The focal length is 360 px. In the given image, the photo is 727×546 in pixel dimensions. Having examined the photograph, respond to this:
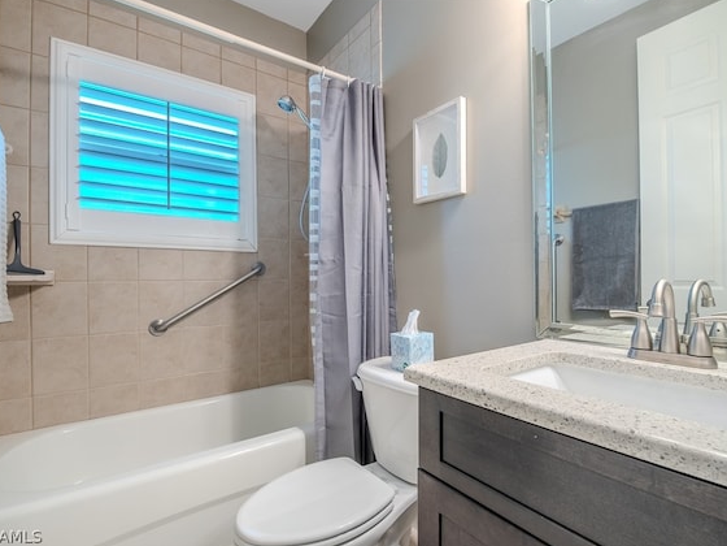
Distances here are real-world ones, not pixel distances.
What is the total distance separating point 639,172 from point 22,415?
94.2 inches

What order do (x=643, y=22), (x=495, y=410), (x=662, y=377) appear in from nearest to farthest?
(x=495, y=410) → (x=662, y=377) → (x=643, y=22)

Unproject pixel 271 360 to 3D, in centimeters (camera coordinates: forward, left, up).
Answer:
(215, 55, -52)

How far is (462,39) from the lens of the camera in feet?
4.31

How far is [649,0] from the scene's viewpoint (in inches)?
34.8

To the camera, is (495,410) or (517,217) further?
(517,217)

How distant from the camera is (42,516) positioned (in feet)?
3.25

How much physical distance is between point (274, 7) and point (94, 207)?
1497 millimetres

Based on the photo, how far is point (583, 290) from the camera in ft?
3.34

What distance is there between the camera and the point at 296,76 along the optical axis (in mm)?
2245

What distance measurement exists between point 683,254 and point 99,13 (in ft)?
8.10

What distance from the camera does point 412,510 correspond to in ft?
3.67

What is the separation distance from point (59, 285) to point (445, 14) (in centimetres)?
198

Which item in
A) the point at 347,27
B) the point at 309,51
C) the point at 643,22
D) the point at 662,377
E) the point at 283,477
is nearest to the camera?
the point at 662,377

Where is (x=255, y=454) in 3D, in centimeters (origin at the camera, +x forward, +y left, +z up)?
(130, 39, -65)

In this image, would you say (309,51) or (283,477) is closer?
(283,477)

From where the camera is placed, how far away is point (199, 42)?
6.33 feet

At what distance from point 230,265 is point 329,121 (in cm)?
100

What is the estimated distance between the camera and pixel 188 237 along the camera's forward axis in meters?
1.89

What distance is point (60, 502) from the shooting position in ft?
3.32

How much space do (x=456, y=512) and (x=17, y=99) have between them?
220 centimetres

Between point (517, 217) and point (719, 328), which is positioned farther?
point (517, 217)

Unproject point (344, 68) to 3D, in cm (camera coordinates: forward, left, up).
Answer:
(200, 10, 114)
